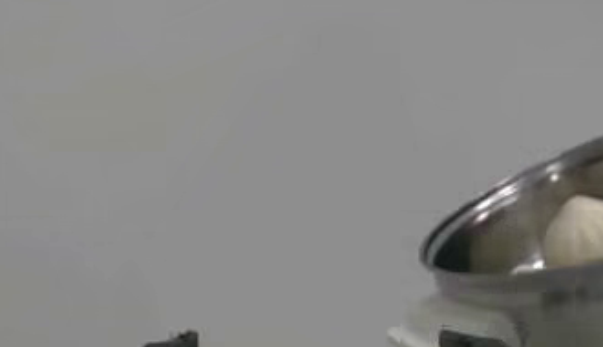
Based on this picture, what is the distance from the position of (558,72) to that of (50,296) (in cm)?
58.4

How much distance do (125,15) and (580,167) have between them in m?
0.44

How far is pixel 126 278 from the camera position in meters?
0.61

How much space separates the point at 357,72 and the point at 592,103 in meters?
0.26

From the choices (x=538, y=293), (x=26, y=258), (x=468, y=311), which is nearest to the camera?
(x=538, y=293)

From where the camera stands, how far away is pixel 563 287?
26.1 cm

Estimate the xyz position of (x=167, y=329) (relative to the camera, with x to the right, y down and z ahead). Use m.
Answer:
(-0.140, 0.163, 0.614)

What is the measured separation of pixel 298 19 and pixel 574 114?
31.5cm

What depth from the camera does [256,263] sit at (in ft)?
2.04

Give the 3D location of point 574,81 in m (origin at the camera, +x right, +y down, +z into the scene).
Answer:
(0.294, -0.099, 0.656)

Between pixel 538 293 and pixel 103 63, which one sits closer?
pixel 538 293

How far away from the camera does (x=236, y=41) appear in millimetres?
617

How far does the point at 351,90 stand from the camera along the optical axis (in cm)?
63.0

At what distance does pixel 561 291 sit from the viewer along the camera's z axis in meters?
0.26

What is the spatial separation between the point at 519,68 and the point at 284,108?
0.840 feet

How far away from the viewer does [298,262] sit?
0.63 metres

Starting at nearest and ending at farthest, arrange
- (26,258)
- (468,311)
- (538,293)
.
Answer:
(538,293) < (468,311) < (26,258)

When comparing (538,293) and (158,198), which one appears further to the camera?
(158,198)

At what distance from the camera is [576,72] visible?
656 millimetres

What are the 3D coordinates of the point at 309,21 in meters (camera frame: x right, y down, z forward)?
(0.008, -0.155, 0.624)

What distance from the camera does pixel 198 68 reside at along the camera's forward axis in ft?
2.01

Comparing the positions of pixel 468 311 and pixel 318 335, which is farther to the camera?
pixel 318 335

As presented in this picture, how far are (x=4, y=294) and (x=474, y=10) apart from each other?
56.8 centimetres
